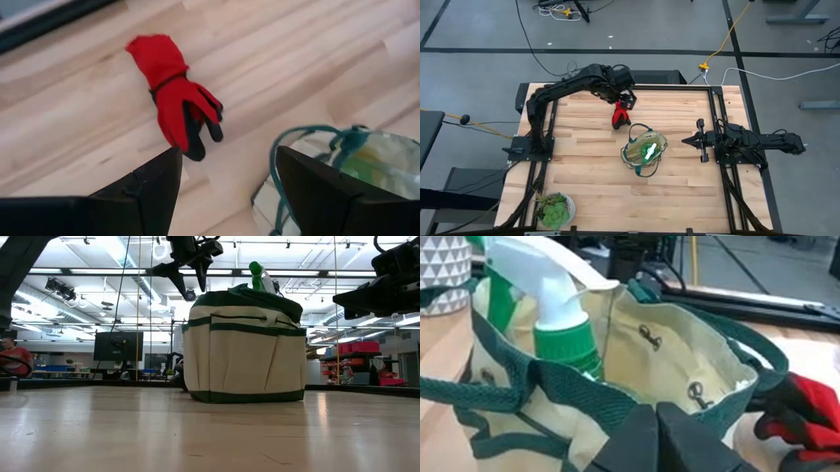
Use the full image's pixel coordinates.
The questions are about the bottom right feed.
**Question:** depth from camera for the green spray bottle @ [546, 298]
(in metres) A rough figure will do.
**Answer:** 0.22 metres

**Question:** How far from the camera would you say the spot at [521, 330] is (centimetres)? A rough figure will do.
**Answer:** 25 centimetres

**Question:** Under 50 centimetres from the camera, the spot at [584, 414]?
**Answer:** yes

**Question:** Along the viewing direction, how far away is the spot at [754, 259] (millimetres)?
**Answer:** 5724 millimetres

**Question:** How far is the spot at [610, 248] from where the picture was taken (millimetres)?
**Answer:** 730 millimetres

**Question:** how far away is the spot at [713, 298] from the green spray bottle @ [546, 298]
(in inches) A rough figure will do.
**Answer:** 24 inches

